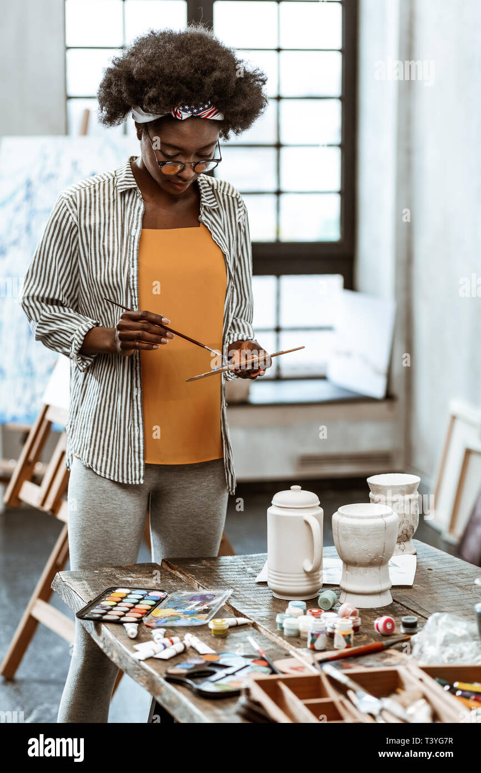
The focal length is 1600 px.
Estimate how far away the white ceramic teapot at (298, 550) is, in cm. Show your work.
Opposite edges: (294, 486), (294, 599)
Physical size across the view ≈ 21.3 cm
Size in the image = 599 - 486 = 113 px
Distance = focal length × physical size / size in the image = 1600 × 21.3 / 113 = 301.6 cm
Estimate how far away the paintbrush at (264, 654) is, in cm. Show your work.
Opposite edges: (248, 636), (278, 674)
Physical size across the view ≈ 8.5 cm
Size in the image = √((278 - 248)² + (674 - 636)²) = 48 px
Distance = focal length × physical size / size in the image = 1600 × 8.5 / 48 = 283.3 cm
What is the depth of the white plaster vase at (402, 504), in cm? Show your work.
Opposite edges: (395, 473), (395, 554)
Physical size across the view ≈ 16.5 cm
Size in the image = 554 - 473 = 81 px
Distance = focal length × physical size / size in the image = 1600 × 16.5 / 81 = 325.9 cm
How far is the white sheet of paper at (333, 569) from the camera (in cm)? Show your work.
Opposite edges: (261, 570), (415, 570)
Physical size across the view ≈ 30.9 cm
Size in the image = 415 - 261 = 154 px
Distance = focal length × physical size / size in the image = 1600 × 30.9 / 154 = 321.0 cm
